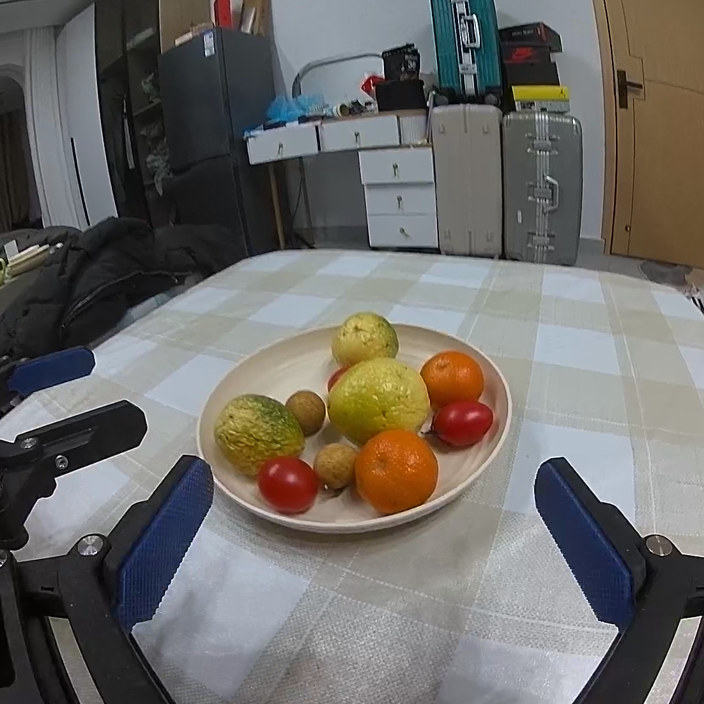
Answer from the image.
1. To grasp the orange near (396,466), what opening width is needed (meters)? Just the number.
0.040
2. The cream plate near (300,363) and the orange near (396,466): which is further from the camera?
cream plate
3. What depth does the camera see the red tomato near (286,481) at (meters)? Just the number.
0.185
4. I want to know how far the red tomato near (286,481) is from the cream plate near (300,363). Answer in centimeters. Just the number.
14.8
